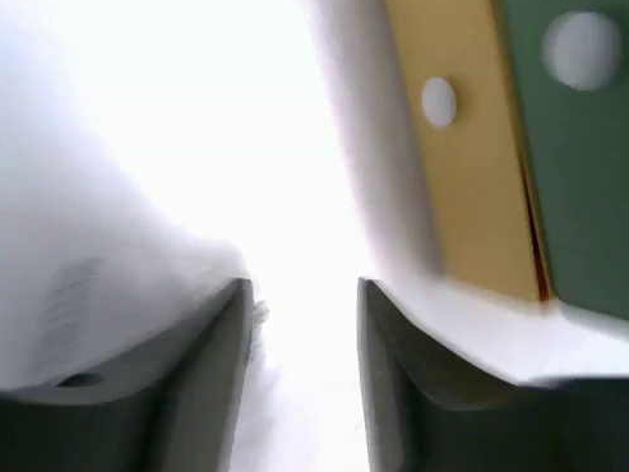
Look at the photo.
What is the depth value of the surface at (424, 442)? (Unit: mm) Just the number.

90

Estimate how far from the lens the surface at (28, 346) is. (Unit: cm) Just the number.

21.6

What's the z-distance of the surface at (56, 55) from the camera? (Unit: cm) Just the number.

21.9

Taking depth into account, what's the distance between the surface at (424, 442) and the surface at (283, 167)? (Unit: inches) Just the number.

7.0

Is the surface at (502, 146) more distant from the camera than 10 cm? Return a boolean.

true

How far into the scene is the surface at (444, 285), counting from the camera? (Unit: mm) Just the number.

277

